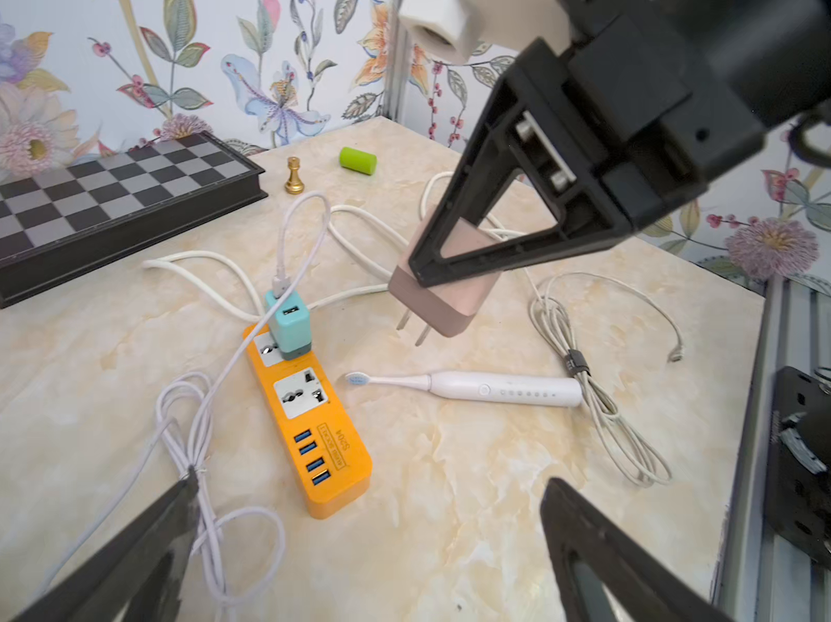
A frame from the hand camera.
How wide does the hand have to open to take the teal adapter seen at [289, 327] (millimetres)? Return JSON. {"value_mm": 31}
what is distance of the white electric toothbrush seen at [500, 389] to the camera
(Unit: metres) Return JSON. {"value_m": 0.306}
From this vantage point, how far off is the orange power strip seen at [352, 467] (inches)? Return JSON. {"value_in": 9.5}
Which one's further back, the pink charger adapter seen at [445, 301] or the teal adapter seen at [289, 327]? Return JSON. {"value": "teal adapter"}
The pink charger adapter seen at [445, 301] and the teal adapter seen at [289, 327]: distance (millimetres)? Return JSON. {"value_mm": 150}
